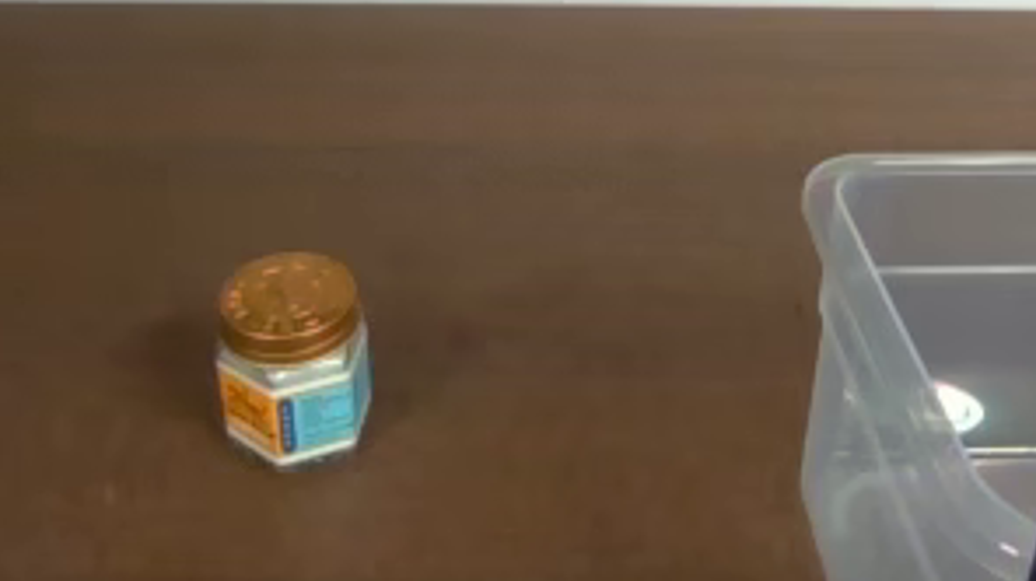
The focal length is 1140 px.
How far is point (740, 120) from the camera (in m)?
0.527
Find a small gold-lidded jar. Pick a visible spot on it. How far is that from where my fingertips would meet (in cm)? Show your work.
Where the fingertips would meet: pixel (481, 555), depth ≈ 9.5 cm
Small gold-lidded jar: pixel (295, 337), depth ≈ 31.7 cm
Ahead = object depth - fingertip depth = 31.7 - 9.5 = 22.2 cm
Right of the fingertips ≈ -5.4 cm
Down from the fingertips ≈ 1.8 cm
Distance = sqrt(ahead^2 + right^2 + down^2) = sqrt(22.2^2 + (-5.4)^2 + 1.8^2) = 22.9 cm
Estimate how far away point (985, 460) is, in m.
0.331
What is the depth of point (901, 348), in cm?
23.9
